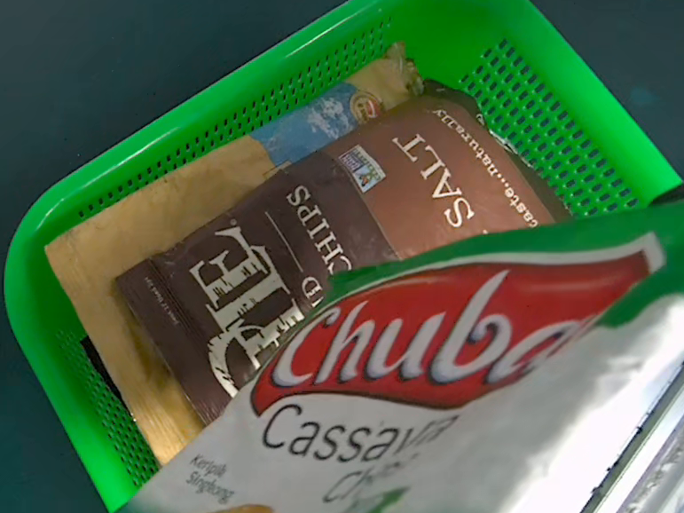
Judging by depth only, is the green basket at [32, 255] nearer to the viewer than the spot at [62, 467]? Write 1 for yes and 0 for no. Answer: 1
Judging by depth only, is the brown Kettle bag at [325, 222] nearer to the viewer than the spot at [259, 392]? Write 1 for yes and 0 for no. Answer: 0
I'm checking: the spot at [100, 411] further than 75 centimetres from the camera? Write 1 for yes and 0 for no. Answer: 0
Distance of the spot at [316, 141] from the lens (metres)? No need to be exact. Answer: 0.38 metres.
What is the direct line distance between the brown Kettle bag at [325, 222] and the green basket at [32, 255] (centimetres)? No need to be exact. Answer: 17 centimetres or so.
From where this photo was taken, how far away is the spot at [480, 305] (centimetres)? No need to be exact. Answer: Maybe 13 centimetres.
